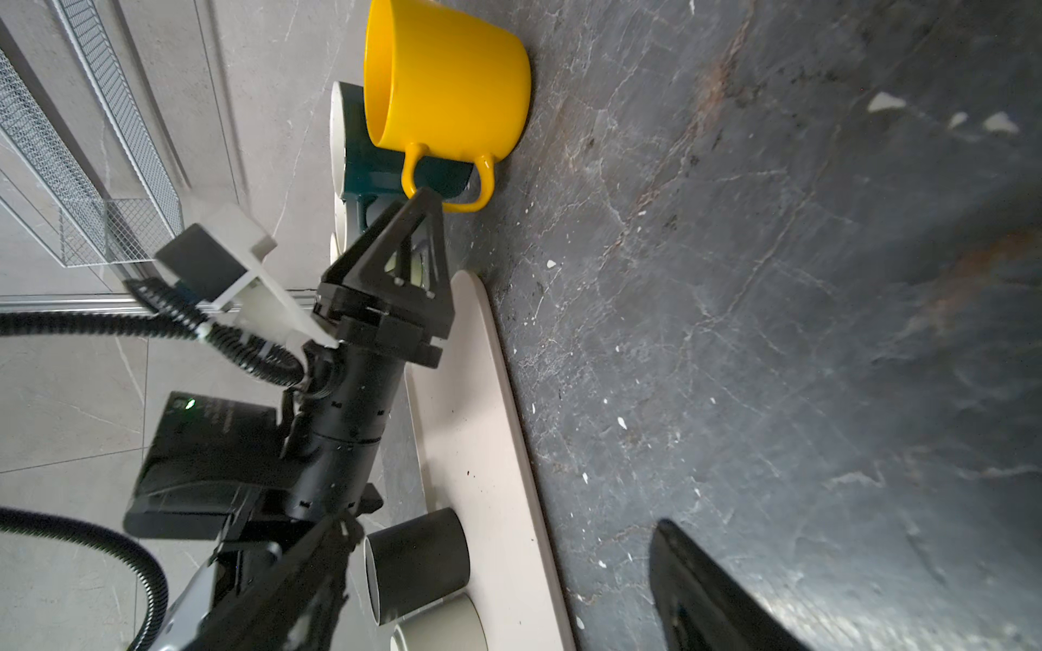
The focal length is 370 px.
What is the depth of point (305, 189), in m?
0.64
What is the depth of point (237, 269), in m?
0.19
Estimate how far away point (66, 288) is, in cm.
71.1
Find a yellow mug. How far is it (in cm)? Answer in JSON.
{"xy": [446, 66], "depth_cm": 21.1}
